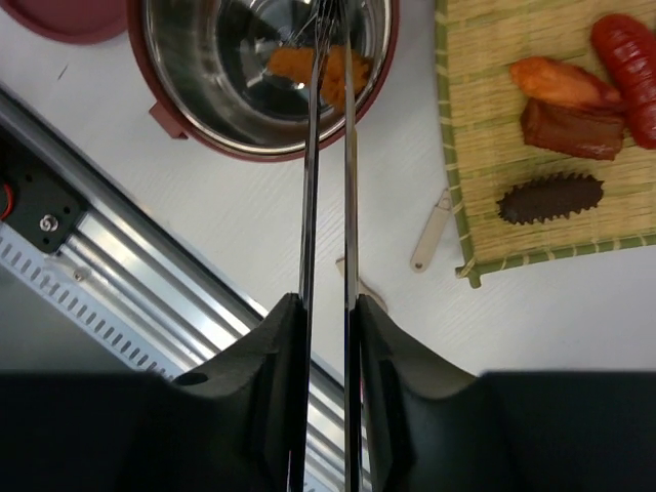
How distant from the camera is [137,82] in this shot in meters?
0.314

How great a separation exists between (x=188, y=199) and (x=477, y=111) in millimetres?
241

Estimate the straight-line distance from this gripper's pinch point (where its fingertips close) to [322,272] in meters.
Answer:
0.203

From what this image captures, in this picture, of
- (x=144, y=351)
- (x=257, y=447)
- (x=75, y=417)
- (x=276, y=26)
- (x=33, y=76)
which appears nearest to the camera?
(x=75, y=417)

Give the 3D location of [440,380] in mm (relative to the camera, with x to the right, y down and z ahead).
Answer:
(19, 23, 72)

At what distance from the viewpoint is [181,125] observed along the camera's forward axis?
0.747 feet

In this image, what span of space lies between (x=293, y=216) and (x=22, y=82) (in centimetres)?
24.6

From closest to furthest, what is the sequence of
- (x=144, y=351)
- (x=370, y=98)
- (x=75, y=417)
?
(x=75, y=417)
(x=370, y=98)
(x=144, y=351)

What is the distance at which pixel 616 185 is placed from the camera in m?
0.296

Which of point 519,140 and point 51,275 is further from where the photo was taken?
point 51,275

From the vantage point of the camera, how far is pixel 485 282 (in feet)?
1.111

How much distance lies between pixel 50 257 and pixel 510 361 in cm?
43.8

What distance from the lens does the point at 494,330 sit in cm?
35.3

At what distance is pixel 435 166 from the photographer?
31.1cm

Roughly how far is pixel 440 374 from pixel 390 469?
0.019 m

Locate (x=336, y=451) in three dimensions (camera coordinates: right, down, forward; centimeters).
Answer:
(0.5, 21.1, 41.9)

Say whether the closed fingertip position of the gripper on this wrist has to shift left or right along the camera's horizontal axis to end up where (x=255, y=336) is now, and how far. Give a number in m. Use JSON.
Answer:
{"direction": "left", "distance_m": 0.018}

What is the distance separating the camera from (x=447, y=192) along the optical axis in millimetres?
315

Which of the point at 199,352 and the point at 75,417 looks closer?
the point at 75,417

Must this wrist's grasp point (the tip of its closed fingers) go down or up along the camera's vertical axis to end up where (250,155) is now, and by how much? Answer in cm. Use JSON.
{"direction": "up", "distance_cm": 7.4}

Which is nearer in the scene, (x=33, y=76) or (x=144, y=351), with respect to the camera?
(x=33, y=76)

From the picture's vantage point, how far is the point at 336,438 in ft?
1.353

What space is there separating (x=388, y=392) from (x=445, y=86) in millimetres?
260

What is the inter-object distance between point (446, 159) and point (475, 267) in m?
0.085

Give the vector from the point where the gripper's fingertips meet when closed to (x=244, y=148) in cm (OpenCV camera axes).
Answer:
(-4.9, -7.9, 8.4)

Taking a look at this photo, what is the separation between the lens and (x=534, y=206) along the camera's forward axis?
0.283 metres

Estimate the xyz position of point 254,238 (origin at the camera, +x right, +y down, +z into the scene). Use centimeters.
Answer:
(-6.7, -1.0, 34.8)
